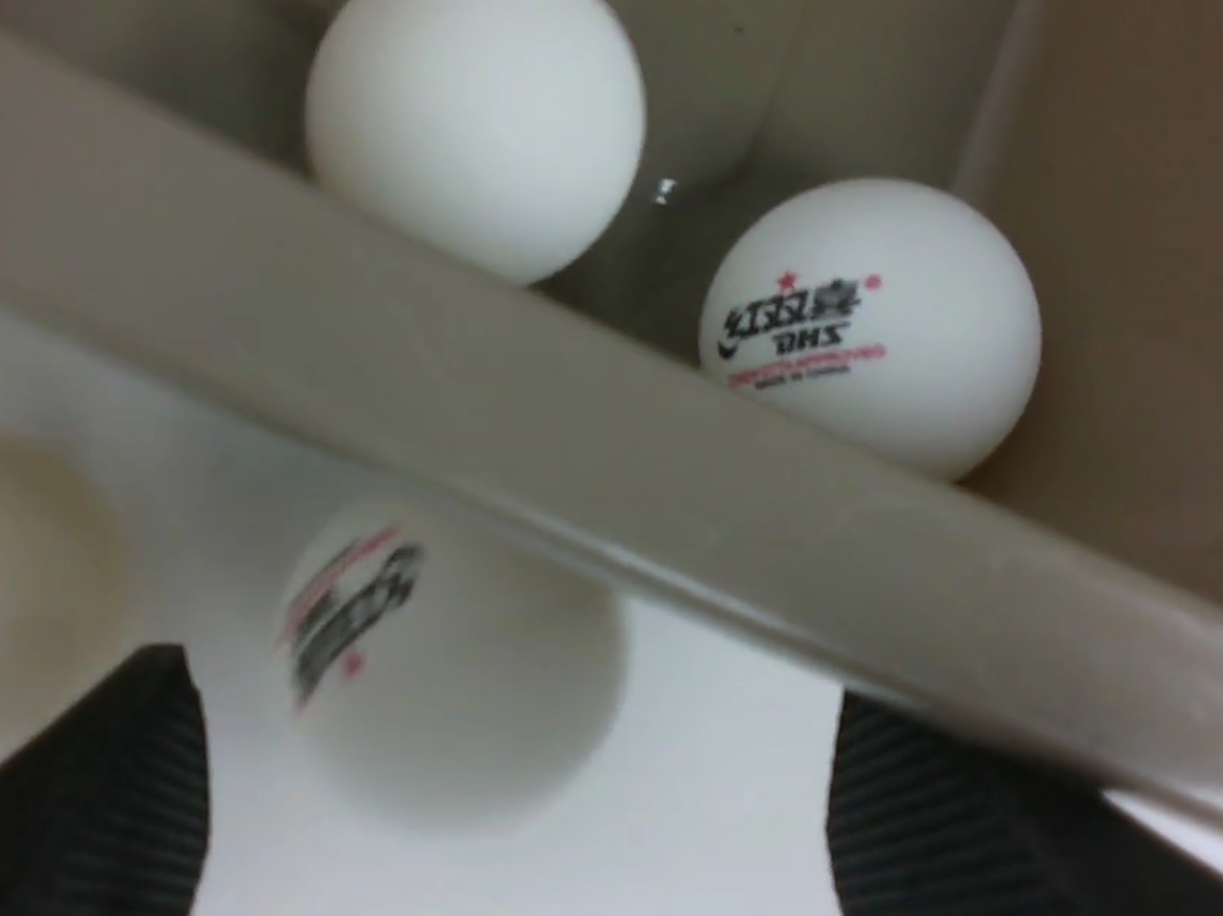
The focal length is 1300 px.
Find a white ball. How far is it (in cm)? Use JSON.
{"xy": [473, 104], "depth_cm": 13.8}
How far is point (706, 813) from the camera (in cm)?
19.8
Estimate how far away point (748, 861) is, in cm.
19.8
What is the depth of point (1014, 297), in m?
0.147
